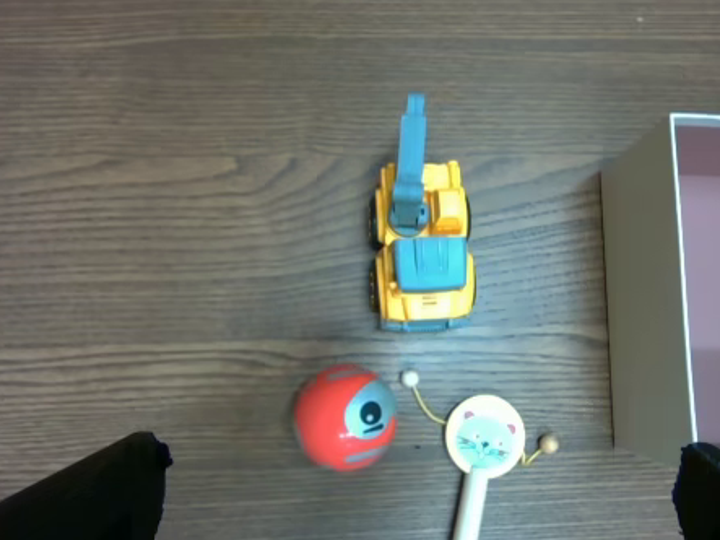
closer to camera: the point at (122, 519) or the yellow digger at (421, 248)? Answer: the point at (122, 519)
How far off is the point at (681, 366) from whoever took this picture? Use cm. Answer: 25.1 cm
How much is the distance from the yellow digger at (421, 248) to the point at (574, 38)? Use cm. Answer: 22.6 cm
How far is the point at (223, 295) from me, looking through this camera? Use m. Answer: 0.351 m
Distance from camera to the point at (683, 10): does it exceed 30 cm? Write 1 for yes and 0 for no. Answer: 1
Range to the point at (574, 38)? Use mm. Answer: 377 mm
